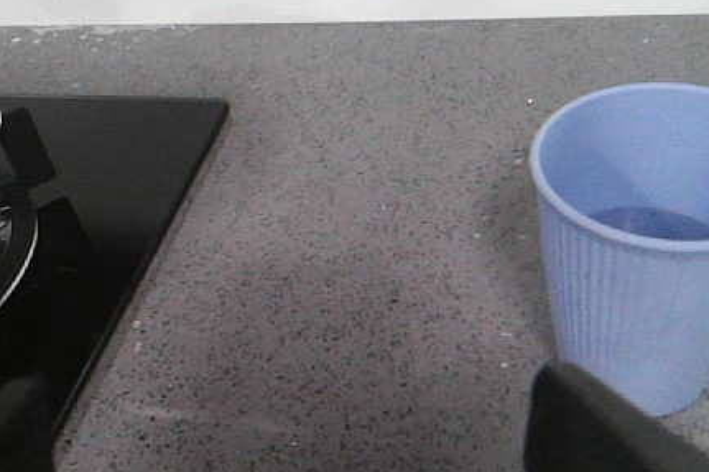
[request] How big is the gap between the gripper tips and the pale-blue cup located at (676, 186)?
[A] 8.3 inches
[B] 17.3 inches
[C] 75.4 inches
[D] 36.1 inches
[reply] A
